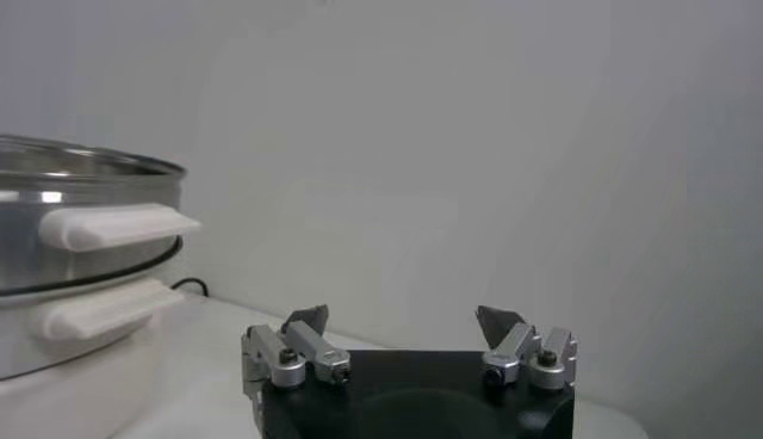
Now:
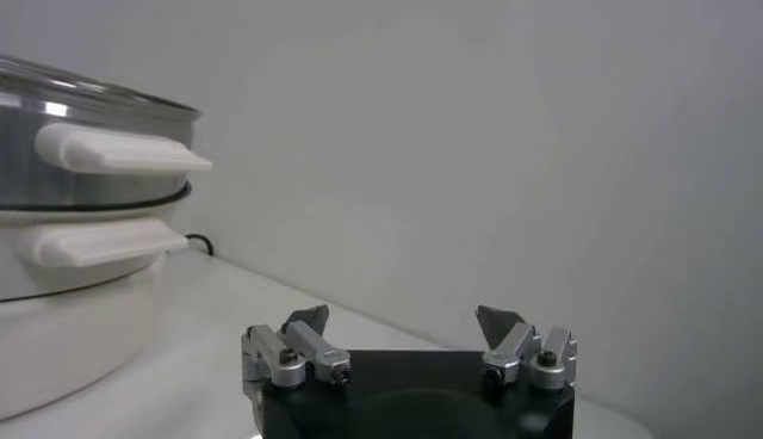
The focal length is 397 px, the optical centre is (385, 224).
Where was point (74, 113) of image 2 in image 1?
[69, 198]
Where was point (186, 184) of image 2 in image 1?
[177, 239]
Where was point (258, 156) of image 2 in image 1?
[243, 197]
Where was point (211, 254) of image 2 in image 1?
[206, 295]
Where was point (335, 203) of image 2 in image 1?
[321, 235]
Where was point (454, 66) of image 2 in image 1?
[421, 97]
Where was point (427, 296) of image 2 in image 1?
[418, 316]
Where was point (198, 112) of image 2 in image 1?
[183, 172]
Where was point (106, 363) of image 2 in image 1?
[115, 420]
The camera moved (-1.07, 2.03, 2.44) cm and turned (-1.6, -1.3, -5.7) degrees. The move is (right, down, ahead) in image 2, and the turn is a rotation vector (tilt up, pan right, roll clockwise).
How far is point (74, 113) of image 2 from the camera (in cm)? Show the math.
Match in image 1: (69, 198)
Lens distortion: small
Without the rotation = (69, 198) rotated by (1.6, 1.3, 5.7) degrees = (87, 157)
Shift in y = 157 - 113 = 44 px
Pixels from centre = 157 - 224 = -67 px
Depth = (focal length * move down - pixels from centre * move ahead) / shift = (397 * 2.03 - (-67) * 2.44) / 44 = (805.91 - (-163.48)) / 44 = 969.39 / 44 = 22.0 cm
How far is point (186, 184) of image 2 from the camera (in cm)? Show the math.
Match in image 1: (177, 239)
Lens distortion: small
Without the rotation = (177, 239) rotated by (1.6, 1.3, 5.7) degrees = (188, 208)
Shift in y = 208 - 184 = 24 px
Pixels from centre = 208 - 224 = -16 px
Depth = (focal length * move down - pixels from centre * move ahead) / shift = (397 * 2.03 - (-16) * 2.44) / 24 = (805.91 - (-39.04)) / 24 = 844.95 / 24 = 35.2 cm
